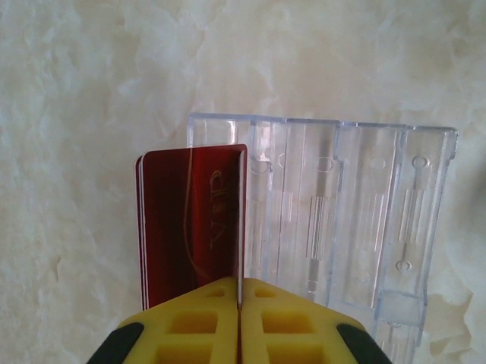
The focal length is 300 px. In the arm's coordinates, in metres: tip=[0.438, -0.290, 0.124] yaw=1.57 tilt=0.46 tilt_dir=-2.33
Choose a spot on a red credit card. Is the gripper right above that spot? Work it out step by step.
Red credit card: at (191, 189)
Going straight down, the gripper lands at: (296, 216)
Offset right in the image ~ -0.016 m
Offset up in the image ~ 0.033 m
Image right, in the arm's axes = (cos(yaw), sin(yaw)) = (cos(1.57), sin(1.57)) = (0.001, 1.000)
Image up, in the arm's axes = (-sin(yaw), cos(yaw)) = (-1.000, 0.001)
Move = offset right * image right + offset up * image up = -0.016 * (0.001, 1.000) + 0.033 * (-1.000, 0.001) = (-0.033, -0.016) m
Goal = tip + move = (0.438, -0.290) + (-0.033, -0.016) = (0.405, -0.306) m
Length of the move = sqrt((-0.033)**2 + (-0.016)**2) = 0.037 m
Lined up (within 0.02 m)? 0.037 >= 0.02, so no
